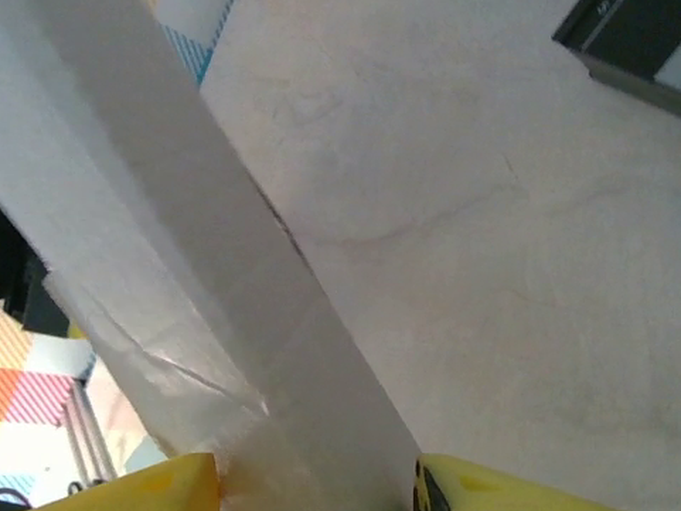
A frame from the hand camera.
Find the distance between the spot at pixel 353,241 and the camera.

From the lens, the spot at pixel 353,241 is about 41.4 centimeters away.

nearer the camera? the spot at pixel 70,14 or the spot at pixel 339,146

Between the spot at pixel 339,146 and the spot at pixel 70,14, the nearer to the camera turns out to be the spot at pixel 70,14.

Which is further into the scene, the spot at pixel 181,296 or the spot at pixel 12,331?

Looking at the spot at pixel 181,296 and the spot at pixel 12,331, the one further back is the spot at pixel 12,331.

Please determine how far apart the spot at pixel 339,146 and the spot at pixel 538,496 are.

The spot at pixel 538,496 lies at a distance from the spot at pixel 339,146 of about 40.4 centimeters.

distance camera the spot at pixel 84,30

The spot at pixel 84,30 is at a depth of 8.1 centimeters.

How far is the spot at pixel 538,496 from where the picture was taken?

The spot at pixel 538,496 lies at roughly 7.4 centimeters from the camera.

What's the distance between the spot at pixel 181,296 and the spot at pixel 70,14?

Going straight from the spot at pixel 181,296 to the spot at pixel 70,14 covers 4.5 centimeters.

